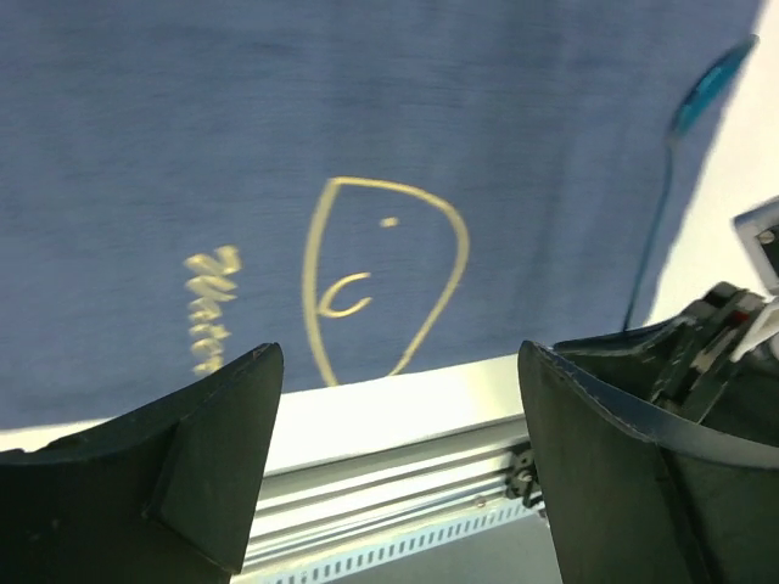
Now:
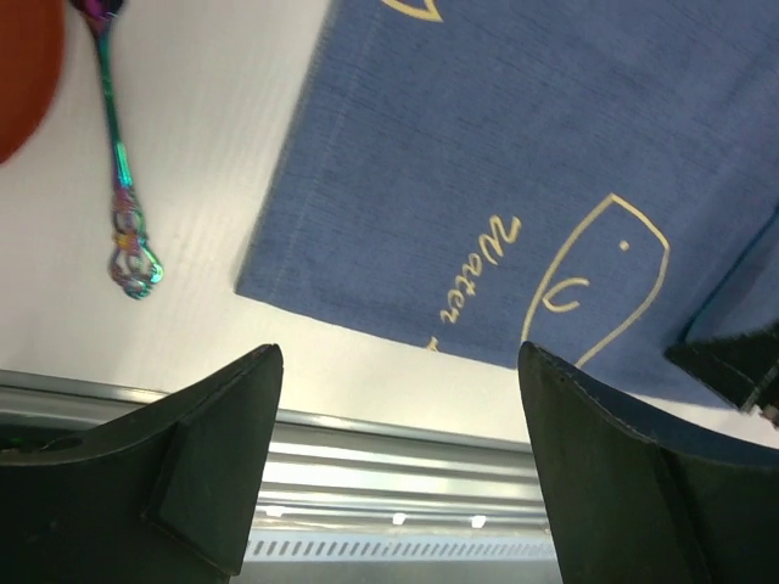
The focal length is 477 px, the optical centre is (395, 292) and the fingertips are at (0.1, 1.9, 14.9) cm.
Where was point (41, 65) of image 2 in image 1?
out of view
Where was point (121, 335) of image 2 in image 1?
out of view
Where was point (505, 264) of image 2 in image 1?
[246, 294]
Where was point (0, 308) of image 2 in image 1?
out of view
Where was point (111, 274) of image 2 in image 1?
out of view
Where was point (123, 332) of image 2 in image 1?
out of view
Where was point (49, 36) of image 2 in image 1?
out of view
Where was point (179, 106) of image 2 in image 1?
out of view
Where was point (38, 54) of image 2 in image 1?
out of view
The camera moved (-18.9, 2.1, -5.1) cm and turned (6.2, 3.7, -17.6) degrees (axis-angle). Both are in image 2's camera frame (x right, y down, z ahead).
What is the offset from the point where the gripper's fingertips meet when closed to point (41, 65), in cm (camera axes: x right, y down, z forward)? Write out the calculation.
Same point in image 1: out of view, so can't triangulate
Depth by eye ≈ 20.3 cm
Right of the camera ≈ -15.3 cm
Down from the camera ≈ -9.8 cm
From the fingertips = (right, down, depth) − fingertips = (-15.3, -9.8, 20.3) − (0.1, 1.9, 14.9) = (-15.4, -11.7, 5.4) cm
Is that point where the fingertips would close? no
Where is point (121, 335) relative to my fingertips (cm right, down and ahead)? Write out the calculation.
Same point in image 1: out of view, so can't triangulate
Depth by eye ≈ 27.8 cm
Right of the camera ≈ -16.2 cm
Down from the camera ≈ 2.5 cm
From the fingertips = (right, down, depth) − fingertips = (-16.2, 2.5, 27.8) − (0.1, 1.9, 14.9) = (-16.3, 0.6, 12.9) cm
Is that point where the fingertips would close? no
